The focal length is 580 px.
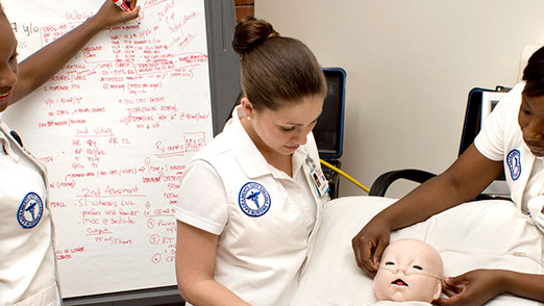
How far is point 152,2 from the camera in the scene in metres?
1.68

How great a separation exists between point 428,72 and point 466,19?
271mm

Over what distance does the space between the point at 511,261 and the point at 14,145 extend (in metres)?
1.13

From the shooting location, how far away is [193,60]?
5.67 ft

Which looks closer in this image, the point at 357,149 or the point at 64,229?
the point at 64,229

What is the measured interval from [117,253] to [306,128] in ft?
2.49

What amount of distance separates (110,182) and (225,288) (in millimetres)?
607

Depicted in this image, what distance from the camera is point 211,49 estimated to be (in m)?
1.75

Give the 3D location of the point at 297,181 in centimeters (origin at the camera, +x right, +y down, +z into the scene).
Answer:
(6, 7, 135)

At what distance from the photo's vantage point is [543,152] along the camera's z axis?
1.20m

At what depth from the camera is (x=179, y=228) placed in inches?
47.2

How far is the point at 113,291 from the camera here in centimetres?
164

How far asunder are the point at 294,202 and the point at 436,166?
136 cm

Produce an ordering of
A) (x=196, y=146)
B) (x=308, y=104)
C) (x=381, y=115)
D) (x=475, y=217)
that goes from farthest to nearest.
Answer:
(x=381, y=115)
(x=196, y=146)
(x=475, y=217)
(x=308, y=104)

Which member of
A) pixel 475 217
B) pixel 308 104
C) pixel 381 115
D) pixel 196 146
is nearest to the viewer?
pixel 308 104

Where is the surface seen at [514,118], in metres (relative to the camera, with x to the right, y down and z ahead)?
(0.57, -0.08, 1.38)

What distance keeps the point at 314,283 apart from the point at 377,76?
4.98 ft

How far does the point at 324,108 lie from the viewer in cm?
251

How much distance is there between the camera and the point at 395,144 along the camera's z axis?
265cm

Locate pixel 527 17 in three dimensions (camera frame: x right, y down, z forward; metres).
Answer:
(0.90, -0.48, 2.06)

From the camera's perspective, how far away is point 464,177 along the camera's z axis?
1498mm

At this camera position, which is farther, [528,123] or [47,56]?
[47,56]

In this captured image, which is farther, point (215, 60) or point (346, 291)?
point (215, 60)
